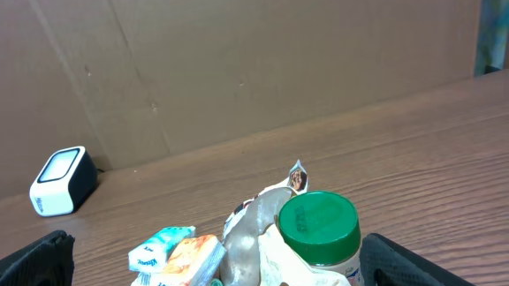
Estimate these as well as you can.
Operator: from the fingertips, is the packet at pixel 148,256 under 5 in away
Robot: no
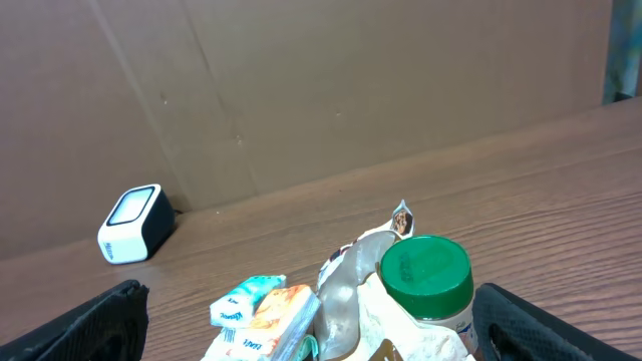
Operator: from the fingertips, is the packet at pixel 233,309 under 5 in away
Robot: no
